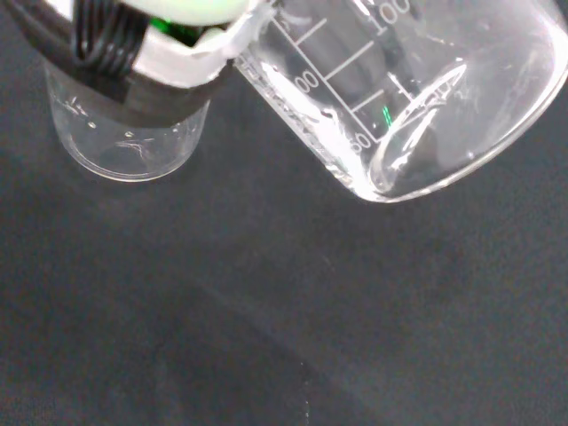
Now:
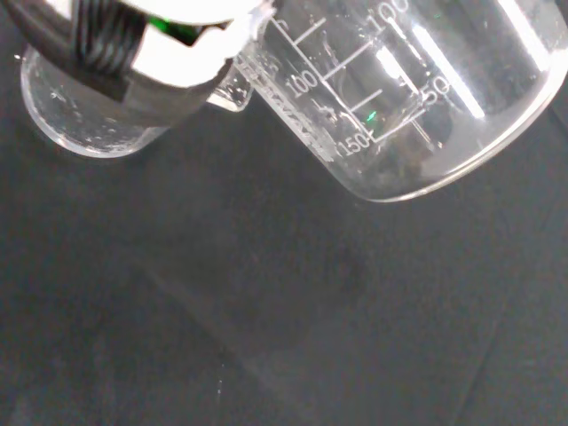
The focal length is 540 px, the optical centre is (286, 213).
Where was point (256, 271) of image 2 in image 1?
[328, 273]
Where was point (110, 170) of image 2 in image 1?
[151, 190]
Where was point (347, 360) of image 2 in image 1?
[467, 367]
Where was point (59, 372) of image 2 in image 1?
[119, 403]
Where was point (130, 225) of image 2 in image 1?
[179, 242]
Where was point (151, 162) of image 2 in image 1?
[193, 176]
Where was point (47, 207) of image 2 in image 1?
[91, 234]
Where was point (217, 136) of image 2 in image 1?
[261, 140]
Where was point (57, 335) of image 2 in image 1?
[113, 363]
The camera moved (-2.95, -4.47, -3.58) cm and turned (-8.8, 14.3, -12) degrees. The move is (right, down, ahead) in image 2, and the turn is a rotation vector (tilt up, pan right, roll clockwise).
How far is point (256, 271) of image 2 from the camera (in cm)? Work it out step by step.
In image 1: (328, 273)
Lens distortion: small
Without the rotation = (328, 273) rotated by (8.8, -14.3, 12) degrees = (188, 183)
Parallax in y = 183 - 271 = -88 px
Pixels from centre = 183 - 213 = -30 px
Depth = (focal length · move down - pixels from centre · move ahead) / parallax = (540 · (-4.47) - (-30) · (-3.58)) / (-88) = (-2413.8 - 107.4) / (-88) = -2521.2 / (-88) = 28.6 cm
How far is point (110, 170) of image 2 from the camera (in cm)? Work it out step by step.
In image 1: (151, 190)
Lens distortion: small
Without the rotation = (151, 190) rotated by (8.8, -14.3, 12) degrees = (9, 52)
Parallax in y = 52 - 170 = -118 px
Pixels from centre = 52 - 213 = -161 px
Depth = (focal length · move down - pixels from centre · move ahead) / parallax = (540 · (-4.47) - (-161) · (-3.58)) / (-118) = (-2413.8 - 576.38) / (-118) = -2990.18 / (-118) = 25.3 cm
